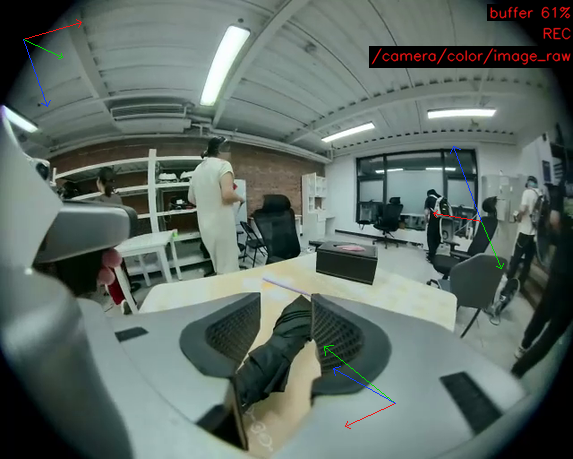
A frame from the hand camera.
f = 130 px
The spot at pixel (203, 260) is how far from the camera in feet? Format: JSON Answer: {"result_ft": 6.5}
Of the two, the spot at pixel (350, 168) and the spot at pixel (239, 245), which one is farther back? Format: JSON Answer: {"result": "spot at pixel (350, 168)"}
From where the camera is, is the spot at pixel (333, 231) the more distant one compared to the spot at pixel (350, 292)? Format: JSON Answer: {"result": true}
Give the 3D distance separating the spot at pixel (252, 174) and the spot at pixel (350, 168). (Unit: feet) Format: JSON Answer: {"result_ft": 10.2}
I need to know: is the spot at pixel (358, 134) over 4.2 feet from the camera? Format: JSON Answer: {"result": true}
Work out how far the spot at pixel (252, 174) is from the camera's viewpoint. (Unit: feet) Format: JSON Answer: {"result_ft": 10.4}
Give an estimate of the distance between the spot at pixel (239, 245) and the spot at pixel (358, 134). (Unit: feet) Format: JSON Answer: {"result_ft": 12.9}
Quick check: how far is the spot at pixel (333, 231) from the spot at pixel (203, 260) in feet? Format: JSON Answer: {"result_ft": 13.3}
